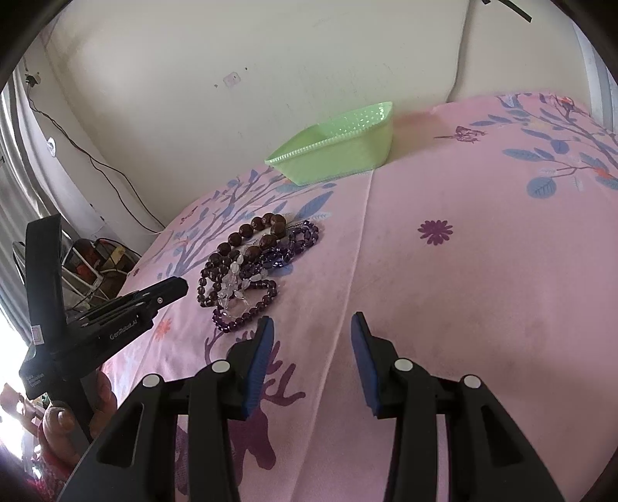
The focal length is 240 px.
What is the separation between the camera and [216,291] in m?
0.22

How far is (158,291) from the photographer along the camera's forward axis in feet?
0.57

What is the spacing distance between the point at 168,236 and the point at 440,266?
575 millimetres

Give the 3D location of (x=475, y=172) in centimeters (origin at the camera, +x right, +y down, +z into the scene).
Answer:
(15.3, -8.5, 16.9)

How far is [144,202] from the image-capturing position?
647 millimetres

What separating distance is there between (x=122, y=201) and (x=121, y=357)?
0.61 meters

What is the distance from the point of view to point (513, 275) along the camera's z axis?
98 mm

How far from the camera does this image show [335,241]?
19.5 centimetres

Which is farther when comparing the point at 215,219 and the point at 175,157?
the point at 175,157

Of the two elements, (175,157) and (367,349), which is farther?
(175,157)

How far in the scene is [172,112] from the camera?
0.40 m

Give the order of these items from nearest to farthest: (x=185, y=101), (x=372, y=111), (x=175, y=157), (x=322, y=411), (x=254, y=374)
(x=254, y=374) → (x=322, y=411) → (x=372, y=111) → (x=185, y=101) → (x=175, y=157)

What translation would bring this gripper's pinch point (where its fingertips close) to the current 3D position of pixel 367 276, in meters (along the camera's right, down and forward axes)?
(0.037, -0.028, 0.026)

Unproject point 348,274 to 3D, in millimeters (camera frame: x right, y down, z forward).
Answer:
(26, 8, 163)

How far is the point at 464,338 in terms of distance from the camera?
3.78 inches

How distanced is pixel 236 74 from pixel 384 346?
1.616 feet

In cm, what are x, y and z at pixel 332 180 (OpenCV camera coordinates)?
(2.7, -10.1, 27.7)

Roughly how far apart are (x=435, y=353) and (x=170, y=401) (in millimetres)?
116

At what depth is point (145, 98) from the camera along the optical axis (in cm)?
36.7

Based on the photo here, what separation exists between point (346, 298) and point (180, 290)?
0.15 m

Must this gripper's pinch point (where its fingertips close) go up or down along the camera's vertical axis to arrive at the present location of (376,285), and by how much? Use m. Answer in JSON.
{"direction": "up", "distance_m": 0.023}

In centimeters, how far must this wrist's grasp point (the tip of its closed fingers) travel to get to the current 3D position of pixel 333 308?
2.6

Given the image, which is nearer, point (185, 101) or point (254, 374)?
point (254, 374)

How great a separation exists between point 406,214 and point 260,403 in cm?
17.3

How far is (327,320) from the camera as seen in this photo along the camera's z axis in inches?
5.76

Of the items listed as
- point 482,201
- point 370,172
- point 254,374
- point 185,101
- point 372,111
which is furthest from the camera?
point 185,101

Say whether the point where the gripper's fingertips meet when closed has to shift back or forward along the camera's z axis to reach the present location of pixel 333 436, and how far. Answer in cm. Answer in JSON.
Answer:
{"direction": "back", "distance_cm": 3.4}
